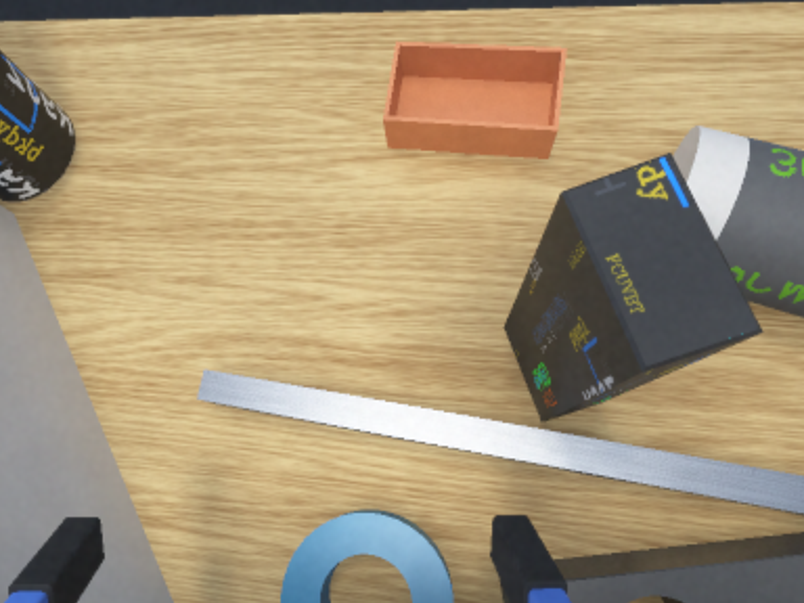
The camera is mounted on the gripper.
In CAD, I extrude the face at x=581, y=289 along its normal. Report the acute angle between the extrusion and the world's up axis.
90 degrees
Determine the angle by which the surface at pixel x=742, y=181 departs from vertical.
87 degrees
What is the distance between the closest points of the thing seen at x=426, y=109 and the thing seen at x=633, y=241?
6.4 cm
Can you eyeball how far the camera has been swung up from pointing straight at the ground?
16 degrees
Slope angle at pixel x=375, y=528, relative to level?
0 degrees
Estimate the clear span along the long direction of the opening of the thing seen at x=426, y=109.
6.4 cm
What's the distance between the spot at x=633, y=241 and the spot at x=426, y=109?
16.7 cm
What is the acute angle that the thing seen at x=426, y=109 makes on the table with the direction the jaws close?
10 degrees
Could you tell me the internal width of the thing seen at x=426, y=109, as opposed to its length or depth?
3.2 cm
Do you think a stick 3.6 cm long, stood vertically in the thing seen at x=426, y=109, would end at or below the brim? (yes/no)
No
